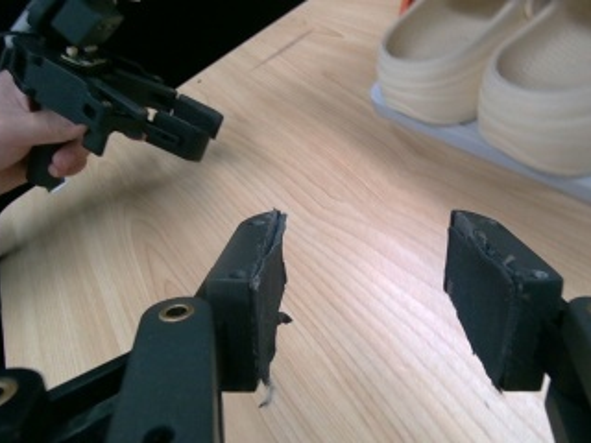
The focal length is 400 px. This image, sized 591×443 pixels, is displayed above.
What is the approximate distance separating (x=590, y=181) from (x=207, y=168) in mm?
288

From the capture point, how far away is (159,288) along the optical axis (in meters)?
0.29

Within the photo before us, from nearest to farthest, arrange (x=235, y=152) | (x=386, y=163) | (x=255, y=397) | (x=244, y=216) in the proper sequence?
(x=255, y=397) → (x=386, y=163) → (x=244, y=216) → (x=235, y=152)

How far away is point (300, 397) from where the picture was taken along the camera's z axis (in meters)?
0.21

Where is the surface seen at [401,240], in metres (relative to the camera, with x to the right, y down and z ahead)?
(0.065, 0.012, 0.240)

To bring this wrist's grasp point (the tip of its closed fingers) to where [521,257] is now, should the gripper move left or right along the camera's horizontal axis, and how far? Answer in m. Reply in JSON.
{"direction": "right", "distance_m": 0.024}

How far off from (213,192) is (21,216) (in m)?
0.23

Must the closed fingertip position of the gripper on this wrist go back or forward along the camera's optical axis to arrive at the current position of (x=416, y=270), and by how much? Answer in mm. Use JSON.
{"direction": "forward", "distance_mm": 113}

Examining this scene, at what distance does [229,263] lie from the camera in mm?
78

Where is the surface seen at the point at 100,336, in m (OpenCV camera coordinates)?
(-0.132, 0.079, 0.287)

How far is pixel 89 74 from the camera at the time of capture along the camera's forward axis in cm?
29.2

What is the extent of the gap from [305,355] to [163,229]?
17.3cm

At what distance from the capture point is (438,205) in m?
0.25

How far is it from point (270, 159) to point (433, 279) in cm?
17.7

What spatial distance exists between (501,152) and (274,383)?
0.19m

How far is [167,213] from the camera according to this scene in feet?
1.14

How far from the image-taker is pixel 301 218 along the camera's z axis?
0.28 metres

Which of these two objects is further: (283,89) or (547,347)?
(283,89)

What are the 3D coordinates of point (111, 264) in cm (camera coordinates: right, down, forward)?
(-14.4, 3.4, 33.2)

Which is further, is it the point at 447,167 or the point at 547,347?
the point at 447,167

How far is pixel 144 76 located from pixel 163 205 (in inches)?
4.25

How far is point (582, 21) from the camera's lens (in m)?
0.22

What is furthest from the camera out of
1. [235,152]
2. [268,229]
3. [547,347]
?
[235,152]

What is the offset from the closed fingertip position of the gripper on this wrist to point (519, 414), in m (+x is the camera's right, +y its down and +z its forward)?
(0.077, 0.077, 0.053)

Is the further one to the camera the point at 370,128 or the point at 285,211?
the point at 370,128

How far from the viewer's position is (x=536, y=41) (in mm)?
226

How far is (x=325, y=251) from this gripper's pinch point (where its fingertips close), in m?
0.15
